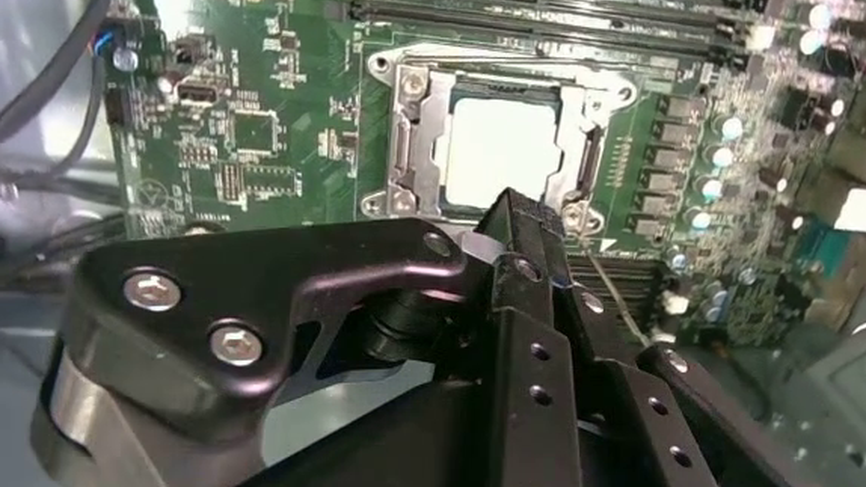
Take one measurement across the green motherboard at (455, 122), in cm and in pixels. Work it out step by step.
Real span ≈ 29.3 cm
Opposite edges: (110, 122), (848, 122)
Span in pixels = 848 − 110 = 738 px
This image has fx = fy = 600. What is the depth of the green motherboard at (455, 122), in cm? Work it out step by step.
Depth = focal length × real span ÷ span in pixels = 600 × 29.3 ÷ 738 = 23.8 cm
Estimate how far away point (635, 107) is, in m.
0.24
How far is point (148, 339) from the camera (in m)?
0.07
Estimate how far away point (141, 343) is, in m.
0.07
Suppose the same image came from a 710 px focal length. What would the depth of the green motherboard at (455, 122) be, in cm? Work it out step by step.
Depth = focal length × real span ÷ span in pixels = 710 × 29.3 ÷ 738 = 28.2 cm
